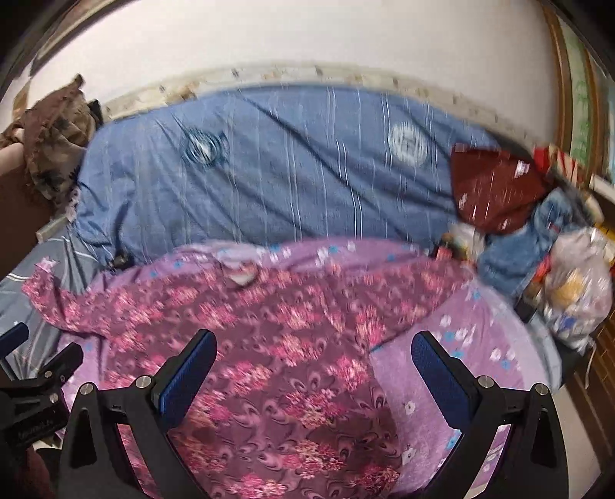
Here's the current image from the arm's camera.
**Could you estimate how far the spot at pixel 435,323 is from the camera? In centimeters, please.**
37.8 cm.

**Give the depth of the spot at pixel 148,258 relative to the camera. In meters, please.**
0.540 m.

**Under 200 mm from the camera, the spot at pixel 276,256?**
Nope.

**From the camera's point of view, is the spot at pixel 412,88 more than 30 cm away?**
Yep.

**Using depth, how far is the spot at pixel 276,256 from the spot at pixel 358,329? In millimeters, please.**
261 mm.

